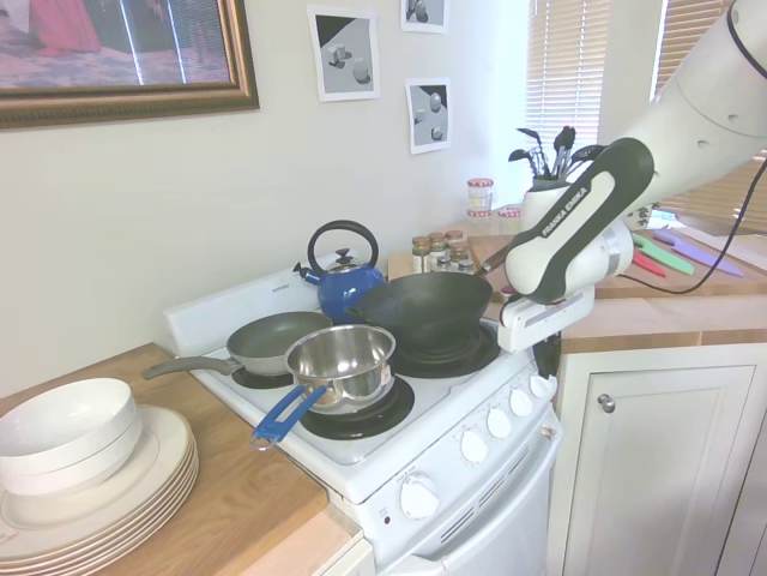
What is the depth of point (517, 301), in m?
0.743
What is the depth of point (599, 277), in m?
0.622
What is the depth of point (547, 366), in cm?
81.9
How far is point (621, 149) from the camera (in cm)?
46.9
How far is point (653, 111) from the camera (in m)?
0.459
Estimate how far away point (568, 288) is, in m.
0.603
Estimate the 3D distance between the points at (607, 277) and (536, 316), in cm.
14.6
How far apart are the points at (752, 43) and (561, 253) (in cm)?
25.2
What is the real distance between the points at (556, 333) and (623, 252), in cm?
22.4
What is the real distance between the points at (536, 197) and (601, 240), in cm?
11.8
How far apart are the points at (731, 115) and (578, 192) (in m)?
0.148
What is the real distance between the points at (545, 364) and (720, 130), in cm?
48.3
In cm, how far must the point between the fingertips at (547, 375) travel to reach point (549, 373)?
1.7
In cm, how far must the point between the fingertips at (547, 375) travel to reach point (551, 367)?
2.3
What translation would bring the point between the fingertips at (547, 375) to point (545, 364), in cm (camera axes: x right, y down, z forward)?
-1.2, -2.4, -2.9
